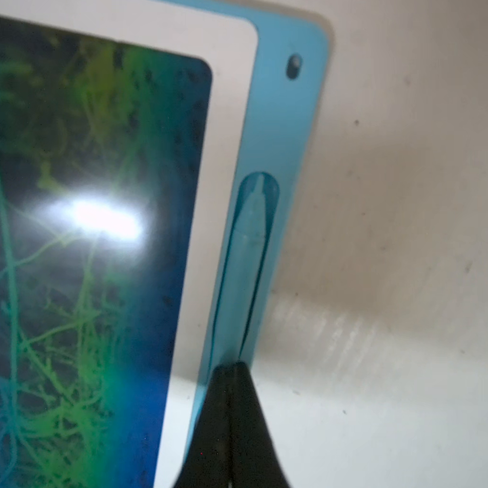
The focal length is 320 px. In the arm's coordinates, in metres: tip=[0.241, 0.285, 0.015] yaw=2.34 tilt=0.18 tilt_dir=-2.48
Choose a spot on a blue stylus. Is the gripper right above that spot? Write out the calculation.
Blue stylus: at (249, 248)
Going straight down, the gripper lands at: (222, 370)
Gap right in the image ≈ 0.006 m
Gap up in the image ≈ 0.040 m
Image right, in the arm's axes = (cos(yaw), sin(yaw)) = (cos(2.34), sin(2.34)) = (-0.696, 0.718)
Image up, in the arm's axes = (-sin(yaw), cos(yaw)) = (-0.718, -0.696)
Move = gap right · image right + gap up · image up = 0.006 · (-0.696, 0.718) + 0.040 · (-0.718, -0.696) = (-0.033, -0.024) m
New position = tip + move = (0.241, 0.285) + (-0.033, -0.024) = (0.208, 0.261) m
Length of the move = √((-0.033)² + (-0.024)²) = 0.041 m
Lined up (within 0.02 m)? 0.041 ≥ 0.02, so no
